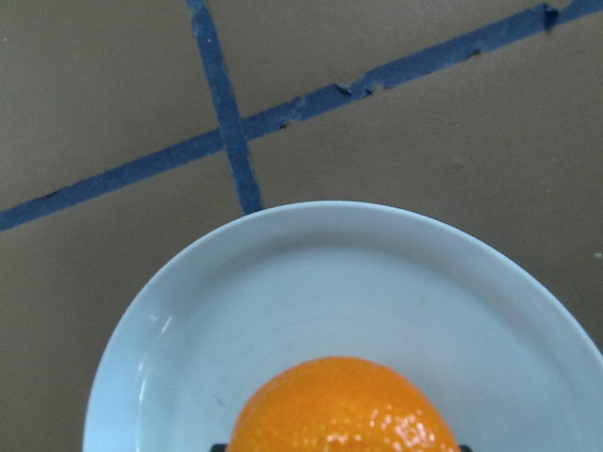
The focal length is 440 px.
What's the as-the-crow-flies distance from the orange at column 345, row 409 to the plate at column 311, row 273?
=> 2.1 inches.
camera to the orange at column 345, row 409 distance pls
=> 4.8 inches.
Distance from camera to the surface at column 30, row 215 minus distance to the surface at column 478, row 405: what is it?
=> 2.3 inches.
Quick one: depth of the plate at column 311, row 273?
=> 6.5 inches.
